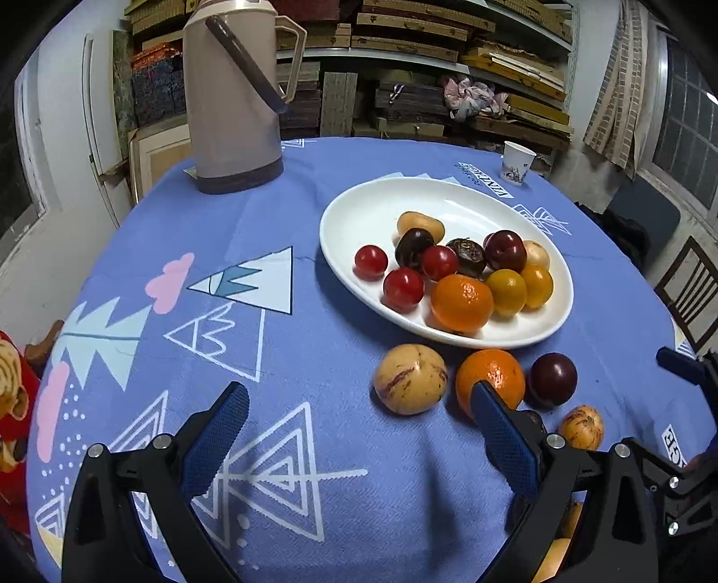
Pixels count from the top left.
Image-space vertical direction needed to move the pale speckled fruit @ (409, 377) onto the paper cup: up or down?
[A] up
[B] down
-> [A]
The paper cup stays put while the orange @ (462, 304) is moved to it. Is that move closer to the camera or farther from the camera?
[A] farther
[B] closer
-> [A]
Is the pale speckled fruit @ (409, 377) narrow enough relative to a 2 centimetres gripper opening?
[A] No
[B] Yes
-> [A]
Moving the paper cup toward the beige thermos jug: is that a move to the left or to the right in this view?
[A] right
[B] left
-> [B]
For a robot that picked up the white plate @ (362, 217), which way would it carry it to reach the paper cup, left or right in the frame?
[A] left
[B] right
-> [B]
To be at the beige thermos jug, must the orange @ (462, 304) go farther from the camera or closer to it?
[A] farther
[B] closer
-> [A]
